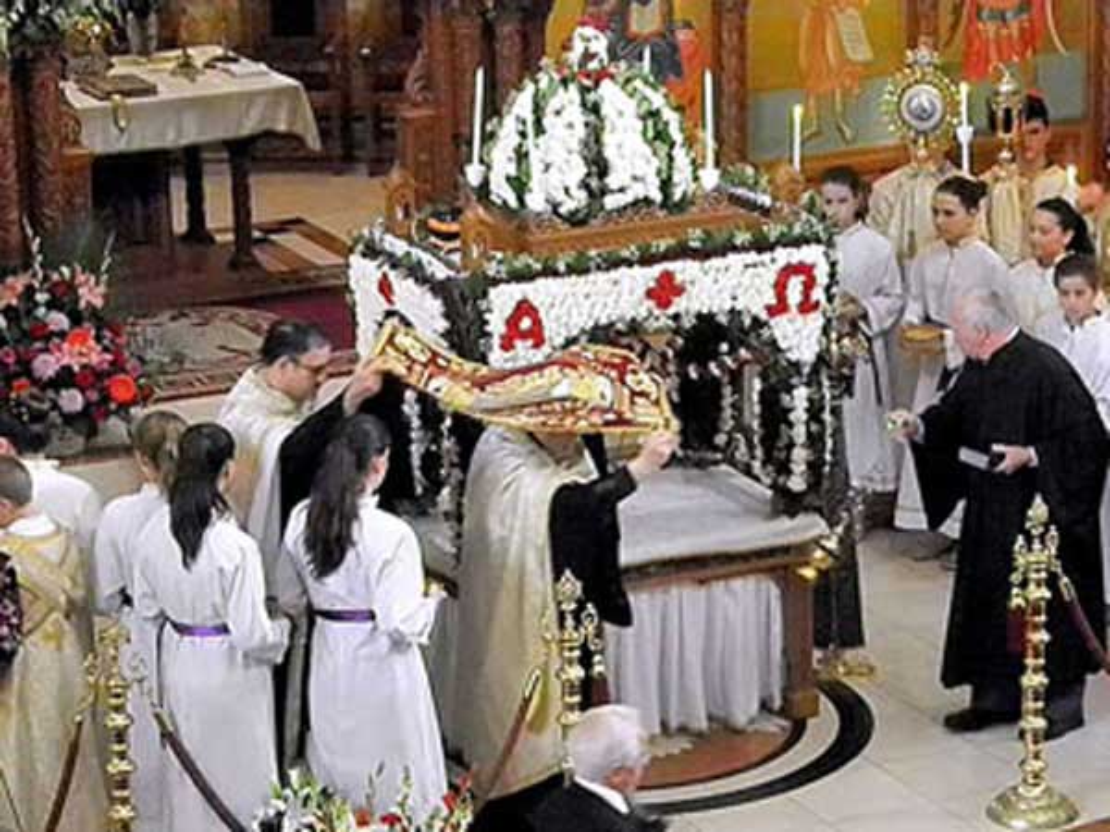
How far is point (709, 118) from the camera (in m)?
12.344
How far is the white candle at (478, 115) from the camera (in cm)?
1230.5
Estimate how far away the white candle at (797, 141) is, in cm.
1318.0
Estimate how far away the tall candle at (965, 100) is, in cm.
1511.7
